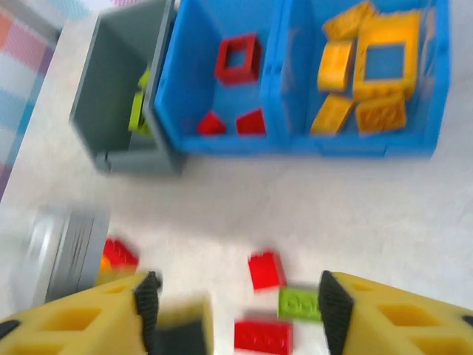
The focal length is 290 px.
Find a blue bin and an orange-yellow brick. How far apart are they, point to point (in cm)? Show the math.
Blue bin: pixel (189, 90), depth ≈ 40.9 cm
Orange-yellow brick: pixel (337, 57), depth ≈ 35.8 cm
Offset across the image ≈ 19.3 cm
Depth offset = 40.9 - 35.8 = 5.1 cm
Distance = √(offset across the image² + depth offset²) = √(19.3² + 5.1²) = 20.0 cm
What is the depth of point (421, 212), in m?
0.308
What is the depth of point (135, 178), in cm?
49.3
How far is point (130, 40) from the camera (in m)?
0.500
